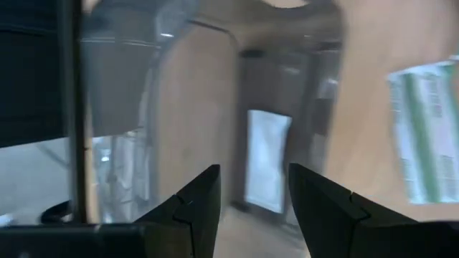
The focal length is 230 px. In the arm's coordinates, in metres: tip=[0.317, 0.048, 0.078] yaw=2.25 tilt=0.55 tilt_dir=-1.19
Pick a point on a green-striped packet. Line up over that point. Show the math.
Green-striped packet: at (427, 129)
Spot straight below the gripper: (300, 136)
Error right in the picture ≈ 0.077 m
Error up in the picture ≈ 0.014 m
Picture right, in the arm's axes = (cos(yaw), sin(yaw)) = (cos(2.25), sin(2.25)) = (-0.628, 0.778)
Picture up, in the arm's axes = (-sin(yaw), cos(yaw)) = (-0.778, -0.628)
Move = error right × picture right + error up × picture up = 0.077 × (-0.628, 0.778) + 0.014 × (-0.778, -0.628) = (-0.059, 0.051) m
Goal = tip + move = (0.317, 0.048) + (-0.059, 0.051) = (0.258, 0.099) m
Distance to move = √((-0.059)² + 0.051²) = 0.078 m
Lined up to begin with (within 0.02 m)? 0.078 ≥ 0.02, so no
